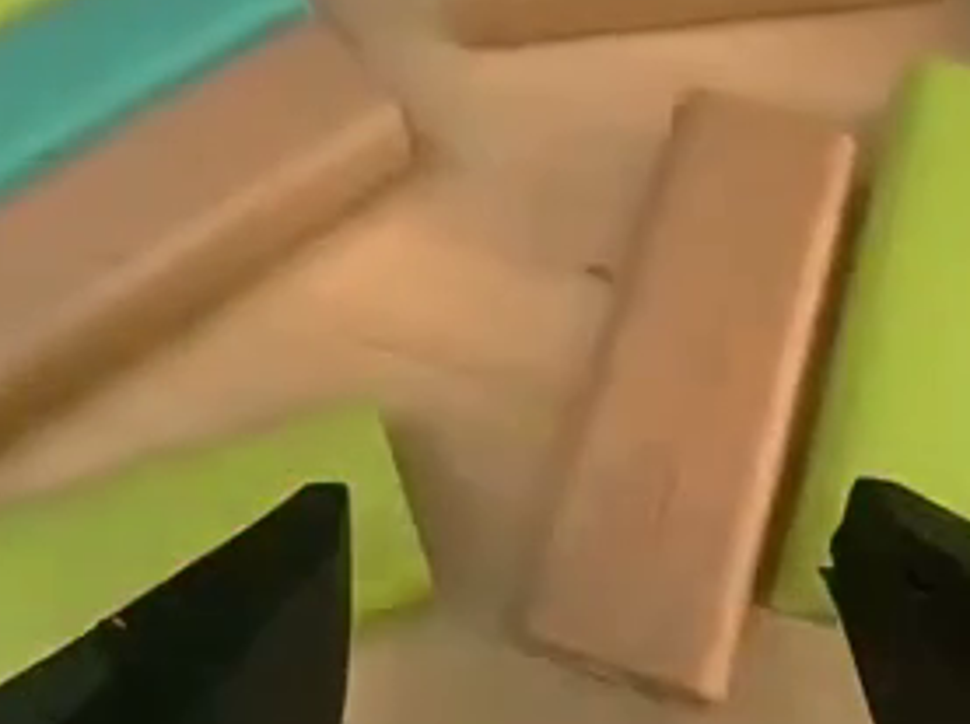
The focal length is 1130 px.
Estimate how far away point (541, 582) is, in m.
0.123
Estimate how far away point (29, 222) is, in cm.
14.3
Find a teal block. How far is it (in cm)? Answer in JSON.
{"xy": [1, 113], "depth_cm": 15.0}
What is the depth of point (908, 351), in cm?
12.7
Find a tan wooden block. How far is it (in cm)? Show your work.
Pixel: (663, 522)
Opposite edges: (599, 366), (798, 421)
Span in the image = √((798 - 599)² + (421 - 366)²) = 206 px
True span ≈ 2.3 cm
Distance = focal length · true span / span in the image = 1130 · 2.3 / 206 = 12.6 cm
